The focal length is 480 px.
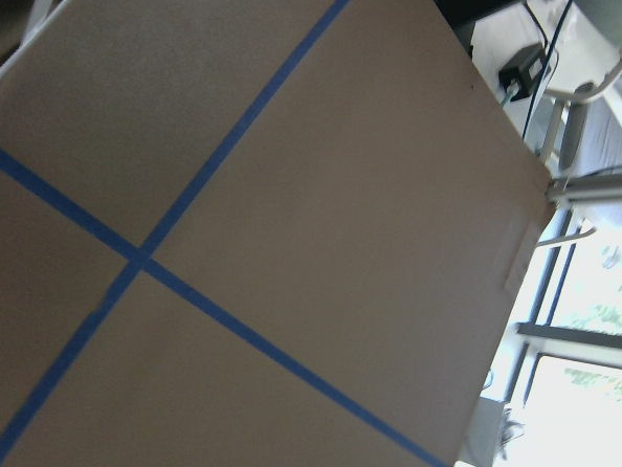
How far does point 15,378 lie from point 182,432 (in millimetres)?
113

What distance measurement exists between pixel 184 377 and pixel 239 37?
0.258m

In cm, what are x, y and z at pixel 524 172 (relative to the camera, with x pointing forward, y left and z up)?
(57.7, -25.6, 7.4)

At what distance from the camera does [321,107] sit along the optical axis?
1.366ft

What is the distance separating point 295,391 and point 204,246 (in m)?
0.139

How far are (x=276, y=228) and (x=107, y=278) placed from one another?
13.1 cm

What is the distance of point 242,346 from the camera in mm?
367

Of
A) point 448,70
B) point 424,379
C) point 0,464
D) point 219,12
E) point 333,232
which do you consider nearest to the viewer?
point 0,464

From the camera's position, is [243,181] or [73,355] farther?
[243,181]

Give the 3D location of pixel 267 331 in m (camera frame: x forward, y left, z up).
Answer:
(0.379, 0.034, -0.076)

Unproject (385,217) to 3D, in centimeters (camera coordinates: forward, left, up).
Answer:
(45.2, -7.0, 1.5)

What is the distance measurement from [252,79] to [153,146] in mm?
99

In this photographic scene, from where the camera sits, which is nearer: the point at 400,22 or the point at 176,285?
the point at 176,285

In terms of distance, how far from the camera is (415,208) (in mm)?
474

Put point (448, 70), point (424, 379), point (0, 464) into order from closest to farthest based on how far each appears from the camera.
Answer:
point (0, 464)
point (424, 379)
point (448, 70)

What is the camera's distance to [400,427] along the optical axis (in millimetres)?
450

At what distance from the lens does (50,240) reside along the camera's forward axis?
301 mm

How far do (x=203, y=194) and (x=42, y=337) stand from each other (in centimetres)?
13.8

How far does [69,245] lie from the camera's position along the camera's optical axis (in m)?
0.306

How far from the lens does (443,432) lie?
1.574 feet

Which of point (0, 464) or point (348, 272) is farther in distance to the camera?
point (348, 272)

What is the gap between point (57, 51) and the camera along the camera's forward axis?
0.998 feet

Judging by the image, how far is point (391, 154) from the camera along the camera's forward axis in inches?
18.07
